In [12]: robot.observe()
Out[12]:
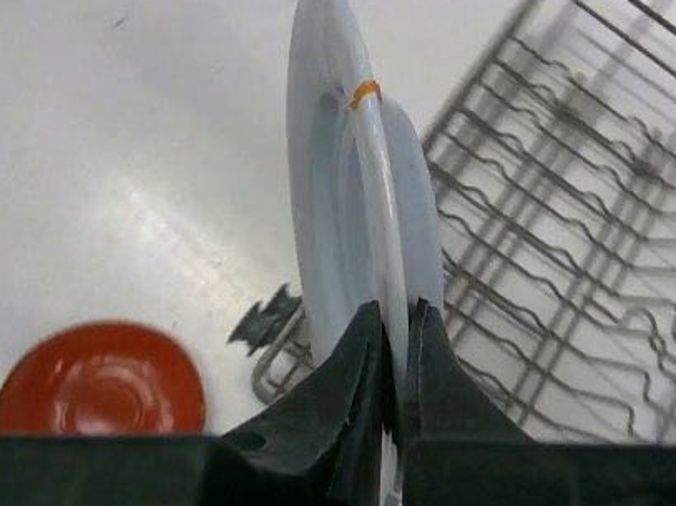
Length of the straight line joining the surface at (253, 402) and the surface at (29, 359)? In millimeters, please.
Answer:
140
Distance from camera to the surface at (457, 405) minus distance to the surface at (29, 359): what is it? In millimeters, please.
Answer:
-344
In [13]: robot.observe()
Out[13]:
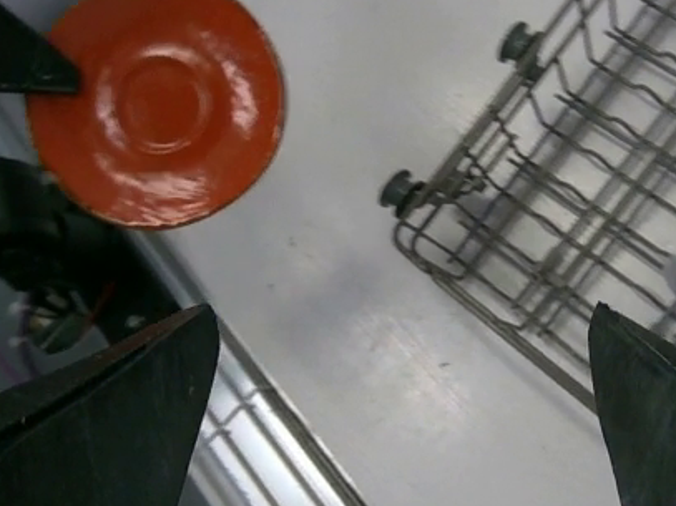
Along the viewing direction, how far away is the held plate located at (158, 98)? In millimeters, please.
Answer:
322
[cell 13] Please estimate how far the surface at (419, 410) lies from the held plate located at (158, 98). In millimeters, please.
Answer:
282
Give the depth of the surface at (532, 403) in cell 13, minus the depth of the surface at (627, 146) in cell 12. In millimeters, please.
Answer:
-90
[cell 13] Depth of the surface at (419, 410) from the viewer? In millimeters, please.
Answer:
475
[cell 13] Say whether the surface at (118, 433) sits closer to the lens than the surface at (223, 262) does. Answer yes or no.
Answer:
Yes.
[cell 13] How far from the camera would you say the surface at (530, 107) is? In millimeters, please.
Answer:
480
